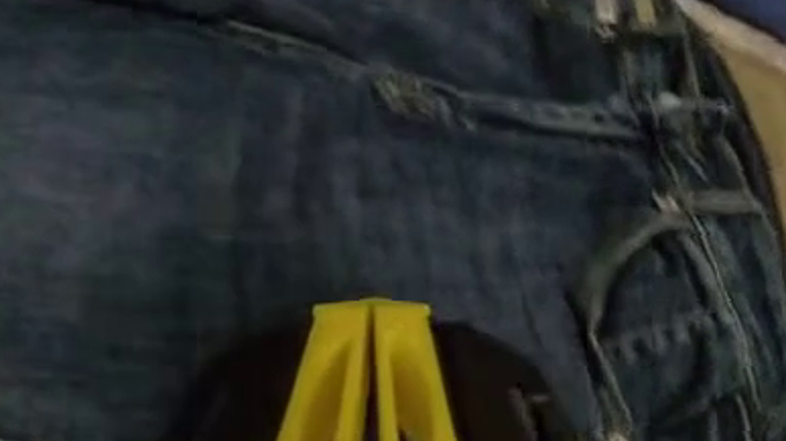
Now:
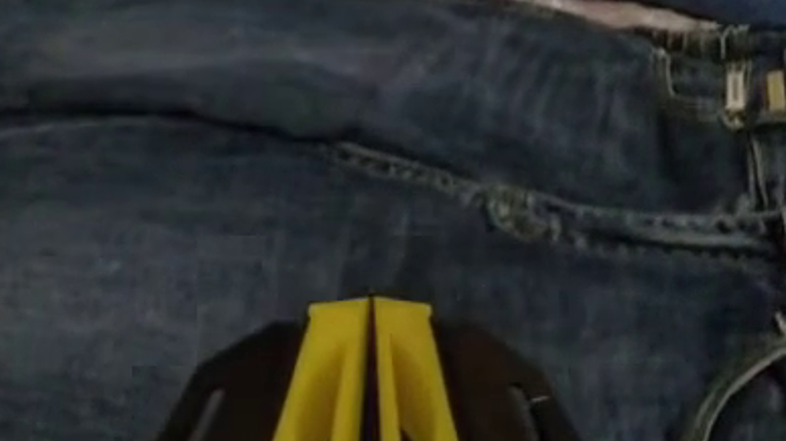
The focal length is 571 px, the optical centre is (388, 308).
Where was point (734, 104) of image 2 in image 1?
[604, 17]
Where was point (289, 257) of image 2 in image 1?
[181, 130]
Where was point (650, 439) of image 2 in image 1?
[551, 298]
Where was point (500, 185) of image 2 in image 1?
[387, 69]
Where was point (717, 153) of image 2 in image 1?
[589, 58]
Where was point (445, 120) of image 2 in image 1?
[334, 7]
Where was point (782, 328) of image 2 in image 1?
[660, 205]
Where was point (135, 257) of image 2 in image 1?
[11, 129]
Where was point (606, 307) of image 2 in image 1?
[497, 181]
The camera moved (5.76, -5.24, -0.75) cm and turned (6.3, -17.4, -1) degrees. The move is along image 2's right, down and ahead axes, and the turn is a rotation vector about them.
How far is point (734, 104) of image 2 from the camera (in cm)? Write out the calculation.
Match in image 1: (604, 17)
Lens distortion: too large to triangulate
Depth: about 52.2 cm
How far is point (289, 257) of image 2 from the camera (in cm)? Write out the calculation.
Match in image 1: (181, 130)
Lens distortion: too large to triangulate
Depth: about 47.0 cm
